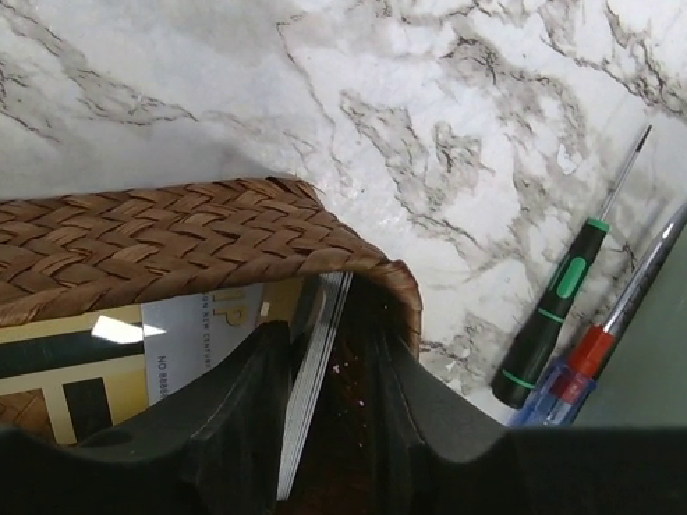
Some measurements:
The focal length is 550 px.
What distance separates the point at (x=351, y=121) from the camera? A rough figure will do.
Roughly 20 centimeters from the viewpoint.
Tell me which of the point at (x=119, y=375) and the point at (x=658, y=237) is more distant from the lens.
The point at (x=658, y=237) is farther.
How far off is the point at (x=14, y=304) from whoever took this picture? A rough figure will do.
11 centimeters or so.
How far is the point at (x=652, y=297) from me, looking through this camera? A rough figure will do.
Approximately 29 centimeters.
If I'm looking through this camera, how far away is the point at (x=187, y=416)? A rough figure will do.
Depth: 8 centimeters.
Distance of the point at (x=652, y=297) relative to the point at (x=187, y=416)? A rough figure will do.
approx 28 centimeters
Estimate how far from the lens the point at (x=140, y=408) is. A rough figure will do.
The camera is 20 centimeters from the point at (x=140, y=408).
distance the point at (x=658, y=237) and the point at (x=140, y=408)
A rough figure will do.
Estimated: 26 centimeters.
